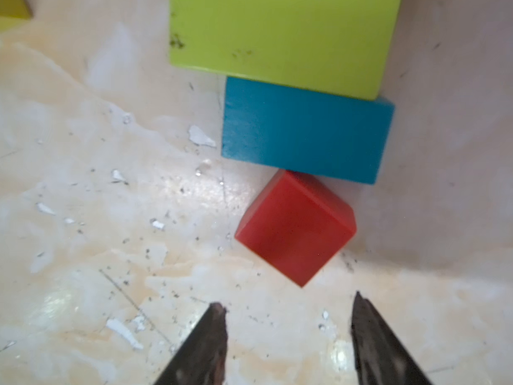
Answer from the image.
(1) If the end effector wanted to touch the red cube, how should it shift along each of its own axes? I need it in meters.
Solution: right by 0.002 m, up by 0.027 m and forward by 0.011 m
